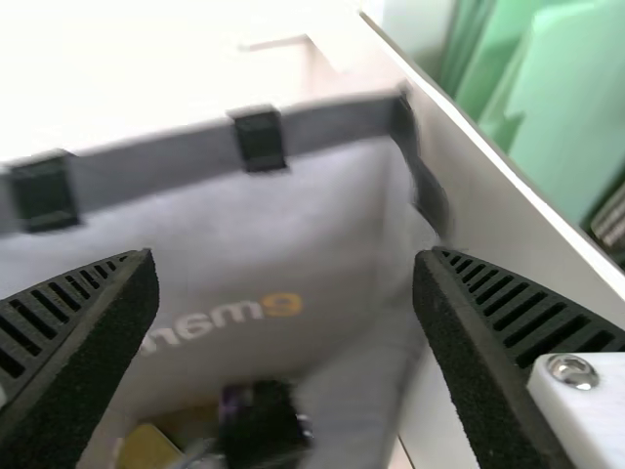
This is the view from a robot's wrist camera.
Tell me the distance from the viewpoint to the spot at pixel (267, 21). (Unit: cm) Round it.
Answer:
I'd say 33 centimetres.
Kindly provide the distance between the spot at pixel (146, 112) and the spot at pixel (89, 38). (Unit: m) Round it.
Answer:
Estimated: 0.08 metres.
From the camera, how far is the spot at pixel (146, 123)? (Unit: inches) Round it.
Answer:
That's 15 inches.
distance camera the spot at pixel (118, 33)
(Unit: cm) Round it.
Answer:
About 30 centimetres from the camera.
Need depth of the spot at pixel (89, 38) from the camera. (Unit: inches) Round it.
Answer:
I'd estimate 12 inches.
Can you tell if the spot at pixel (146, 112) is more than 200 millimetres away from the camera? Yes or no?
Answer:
yes
